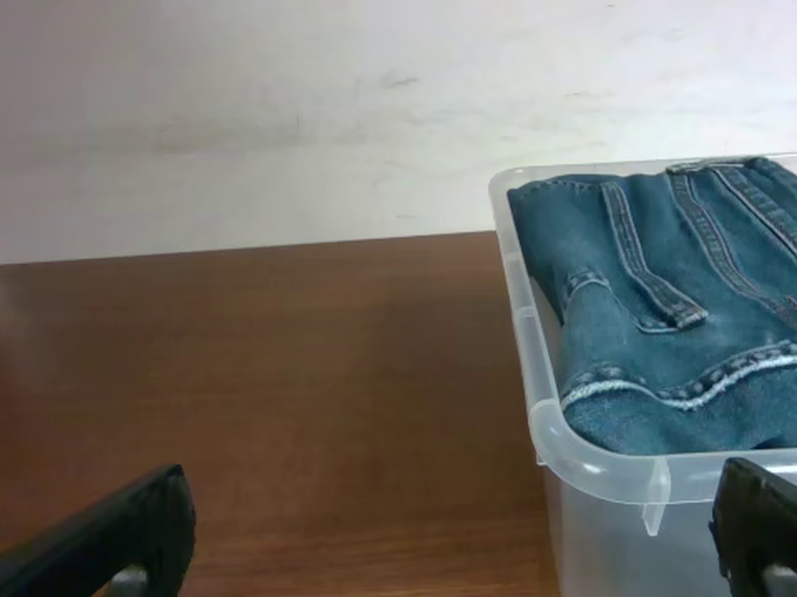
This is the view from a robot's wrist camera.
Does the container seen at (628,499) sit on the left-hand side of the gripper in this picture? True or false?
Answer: false
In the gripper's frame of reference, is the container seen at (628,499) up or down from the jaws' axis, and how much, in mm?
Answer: down 41
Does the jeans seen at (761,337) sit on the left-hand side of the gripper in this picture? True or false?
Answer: false
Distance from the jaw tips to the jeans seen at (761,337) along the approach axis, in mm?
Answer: 112
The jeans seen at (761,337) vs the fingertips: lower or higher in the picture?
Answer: higher
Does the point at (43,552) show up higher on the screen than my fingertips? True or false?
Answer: false
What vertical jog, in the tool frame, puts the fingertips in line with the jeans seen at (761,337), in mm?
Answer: down 34
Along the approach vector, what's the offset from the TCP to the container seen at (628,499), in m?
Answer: 0.036
